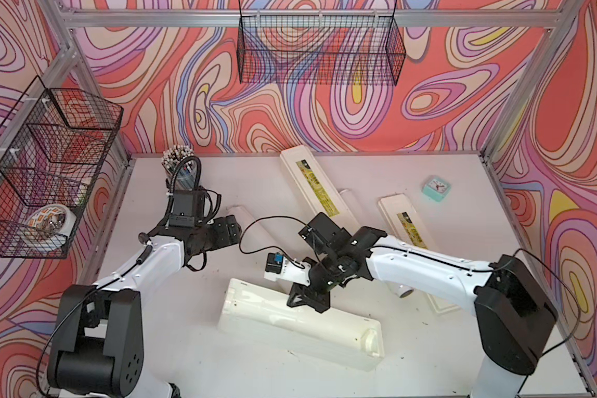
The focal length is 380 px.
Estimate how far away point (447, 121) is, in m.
1.178
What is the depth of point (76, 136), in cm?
100.4
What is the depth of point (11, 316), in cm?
77.2
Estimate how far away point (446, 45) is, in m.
0.994
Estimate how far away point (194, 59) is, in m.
1.013
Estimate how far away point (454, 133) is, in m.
1.215
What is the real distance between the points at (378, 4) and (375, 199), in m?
0.508
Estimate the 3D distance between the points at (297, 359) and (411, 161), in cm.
71.7
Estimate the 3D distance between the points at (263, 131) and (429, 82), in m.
0.506
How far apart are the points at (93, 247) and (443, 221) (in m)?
0.990
